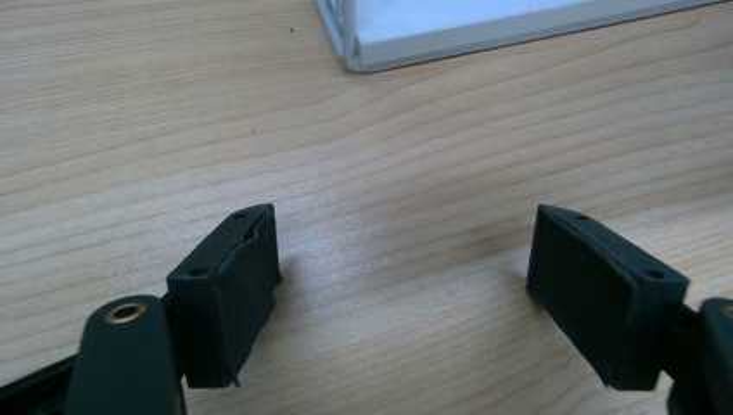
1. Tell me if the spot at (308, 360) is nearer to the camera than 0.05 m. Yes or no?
no
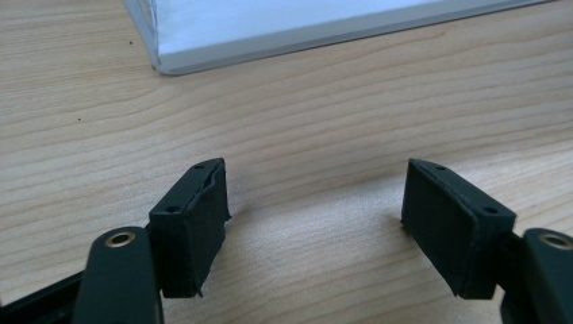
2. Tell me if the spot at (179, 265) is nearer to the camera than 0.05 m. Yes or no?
no
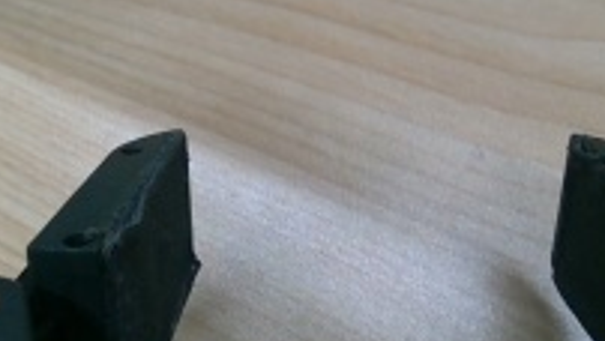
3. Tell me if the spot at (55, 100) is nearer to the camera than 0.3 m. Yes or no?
yes
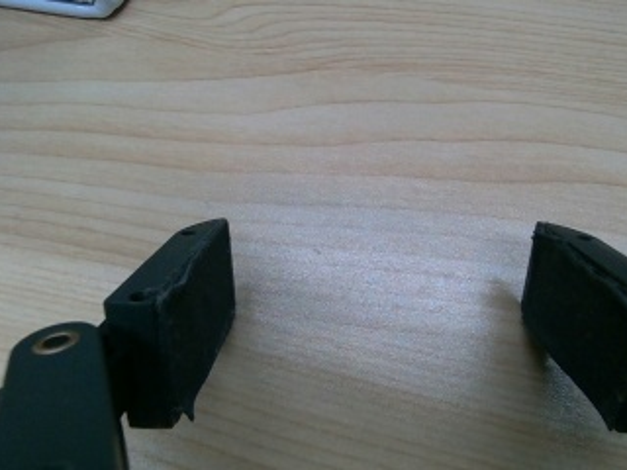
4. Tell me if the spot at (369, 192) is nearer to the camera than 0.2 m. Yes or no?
yes
